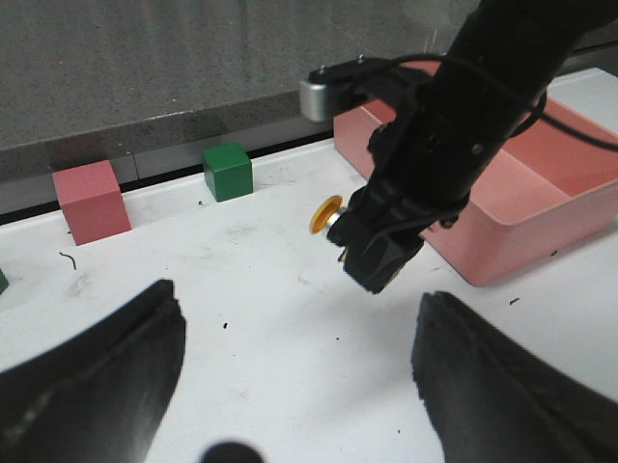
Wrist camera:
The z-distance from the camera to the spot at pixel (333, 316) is 18.3in.
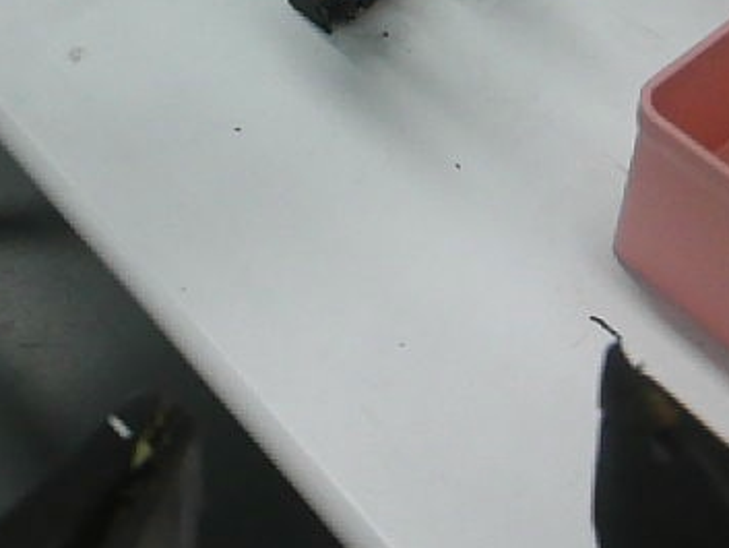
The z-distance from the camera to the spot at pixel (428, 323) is 17.0in.
